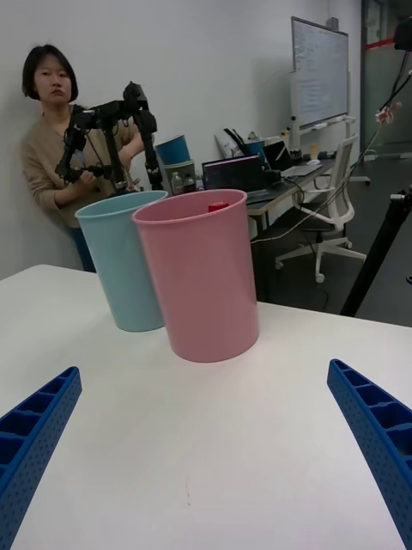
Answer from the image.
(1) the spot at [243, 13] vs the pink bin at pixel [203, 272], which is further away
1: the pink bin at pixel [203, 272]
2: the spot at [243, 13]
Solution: 2
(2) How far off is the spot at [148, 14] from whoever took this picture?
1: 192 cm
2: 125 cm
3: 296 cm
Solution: 1
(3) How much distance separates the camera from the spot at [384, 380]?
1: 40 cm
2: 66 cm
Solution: 1
